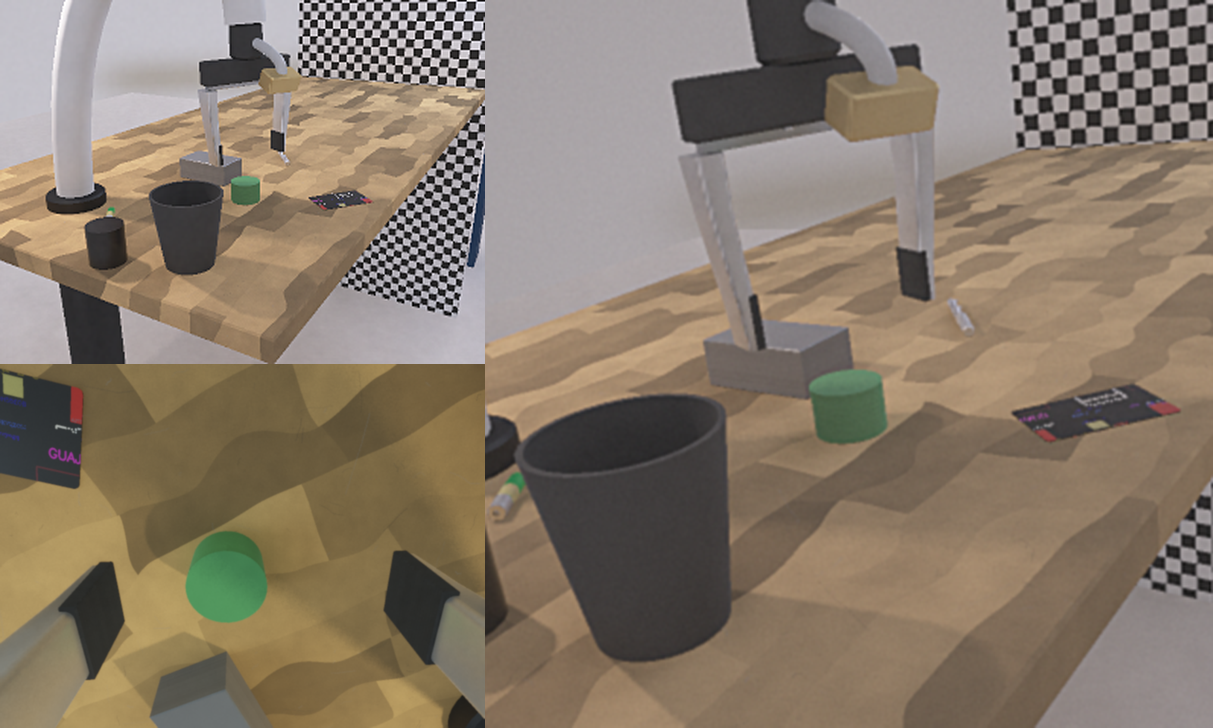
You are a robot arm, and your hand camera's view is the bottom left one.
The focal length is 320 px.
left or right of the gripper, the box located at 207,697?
Should be left.

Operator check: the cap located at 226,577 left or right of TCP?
Easy: left.

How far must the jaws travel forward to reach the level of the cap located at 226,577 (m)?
The cap located at 226,577 is 0.048m ahead.

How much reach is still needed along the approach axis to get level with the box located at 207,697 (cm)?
Around 4.4cm forward.

